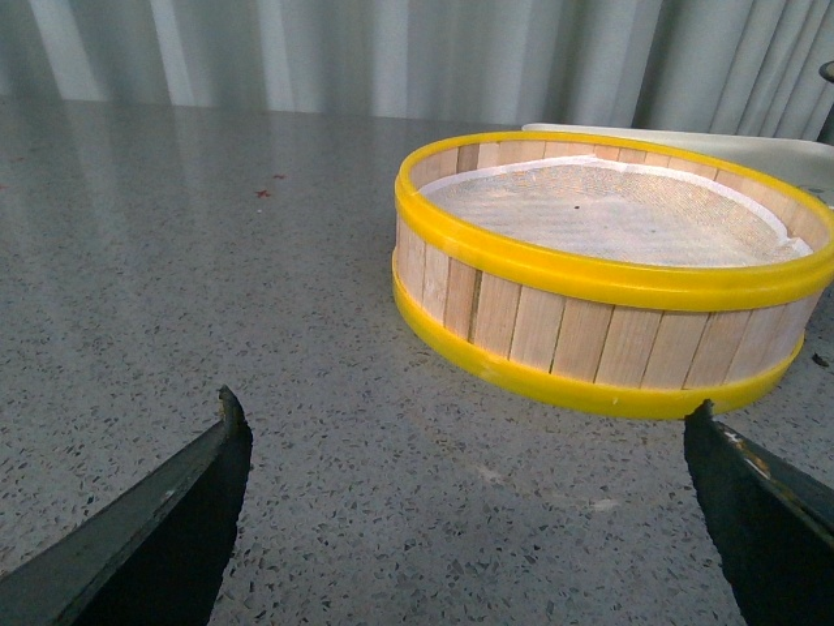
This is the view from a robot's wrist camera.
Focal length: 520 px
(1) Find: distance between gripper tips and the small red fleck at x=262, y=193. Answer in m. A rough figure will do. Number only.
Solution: 0.38
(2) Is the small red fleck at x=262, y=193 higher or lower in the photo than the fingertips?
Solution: higher
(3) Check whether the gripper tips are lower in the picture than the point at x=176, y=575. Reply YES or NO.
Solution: NO
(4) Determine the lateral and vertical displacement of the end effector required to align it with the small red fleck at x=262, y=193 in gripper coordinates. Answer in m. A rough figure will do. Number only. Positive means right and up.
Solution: [-0.14, -0.05]
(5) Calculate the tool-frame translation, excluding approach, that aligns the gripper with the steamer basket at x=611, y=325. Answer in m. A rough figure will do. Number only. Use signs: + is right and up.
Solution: [0.06, -0.03]
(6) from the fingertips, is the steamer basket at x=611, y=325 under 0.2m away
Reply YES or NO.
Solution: YES
